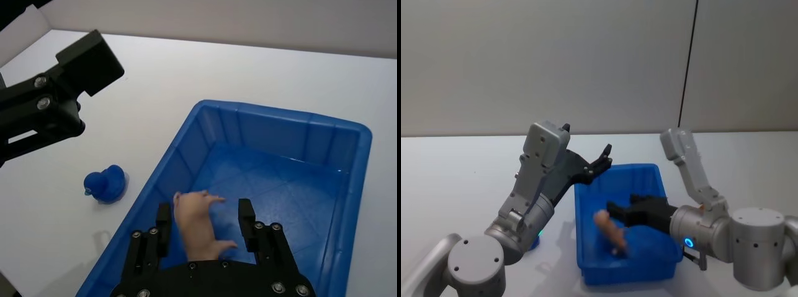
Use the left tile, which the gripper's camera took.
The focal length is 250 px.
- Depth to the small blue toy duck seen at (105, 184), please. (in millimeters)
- Estimated at 310 millimeters.
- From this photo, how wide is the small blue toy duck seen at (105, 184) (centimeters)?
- 5.4 centimeters
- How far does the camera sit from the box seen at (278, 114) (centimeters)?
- Around 25.1 centimeters.
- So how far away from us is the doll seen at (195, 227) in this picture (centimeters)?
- I'd estimate 22.4 centimeters.
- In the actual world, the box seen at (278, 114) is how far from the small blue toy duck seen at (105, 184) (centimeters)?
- Looks like 22.4 centimeters.
